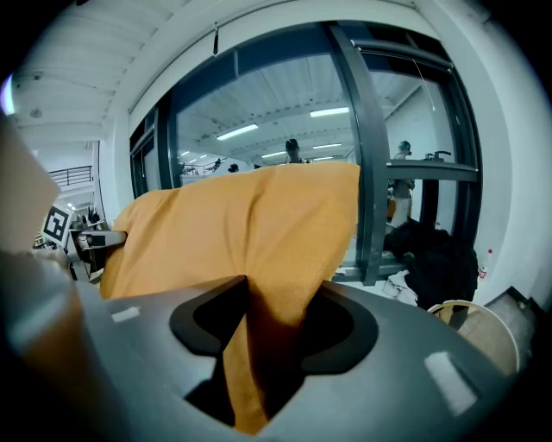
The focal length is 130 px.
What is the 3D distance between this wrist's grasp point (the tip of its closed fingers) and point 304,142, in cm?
556.5

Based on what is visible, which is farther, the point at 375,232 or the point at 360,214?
the point at 360,214

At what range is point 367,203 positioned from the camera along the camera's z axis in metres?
0.612

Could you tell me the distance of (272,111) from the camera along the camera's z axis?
8.505 feet

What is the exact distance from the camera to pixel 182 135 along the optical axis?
2.687 metres

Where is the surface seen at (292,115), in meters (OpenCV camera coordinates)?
(0.403, -2.380, 2.583)

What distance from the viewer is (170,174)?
3.497 ft

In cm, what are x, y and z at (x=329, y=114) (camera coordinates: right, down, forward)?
(145.4, -275.5, 281.7)

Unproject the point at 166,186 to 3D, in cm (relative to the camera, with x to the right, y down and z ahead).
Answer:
(-106.5, -30.5, 103.7)

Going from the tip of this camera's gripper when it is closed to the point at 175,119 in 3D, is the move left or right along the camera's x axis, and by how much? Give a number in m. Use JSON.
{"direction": "left", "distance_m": 1.078}

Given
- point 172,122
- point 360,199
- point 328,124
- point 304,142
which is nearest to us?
point 360,199

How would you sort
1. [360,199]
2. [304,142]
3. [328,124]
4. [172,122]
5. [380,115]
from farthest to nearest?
[304,142]
[328,124]
[172,122]
[360,199]
[380,115]

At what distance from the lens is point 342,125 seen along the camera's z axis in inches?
136.14

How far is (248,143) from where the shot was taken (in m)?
4.511

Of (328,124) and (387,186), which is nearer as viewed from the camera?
(387,186)

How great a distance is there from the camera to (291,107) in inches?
97.50

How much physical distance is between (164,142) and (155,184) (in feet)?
1.429

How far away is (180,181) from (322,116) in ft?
12.153

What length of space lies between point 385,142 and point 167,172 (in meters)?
1.694

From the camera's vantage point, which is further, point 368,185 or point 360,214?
point 360,214

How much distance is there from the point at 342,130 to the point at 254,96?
11.496ft

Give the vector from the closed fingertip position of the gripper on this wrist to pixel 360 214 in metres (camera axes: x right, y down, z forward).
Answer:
(0.541, -0.071, 0.627)

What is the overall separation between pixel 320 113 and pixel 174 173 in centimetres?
278.5

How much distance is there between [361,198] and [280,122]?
11.613 feet

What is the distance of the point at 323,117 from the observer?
3019mm

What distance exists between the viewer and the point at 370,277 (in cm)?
62.6
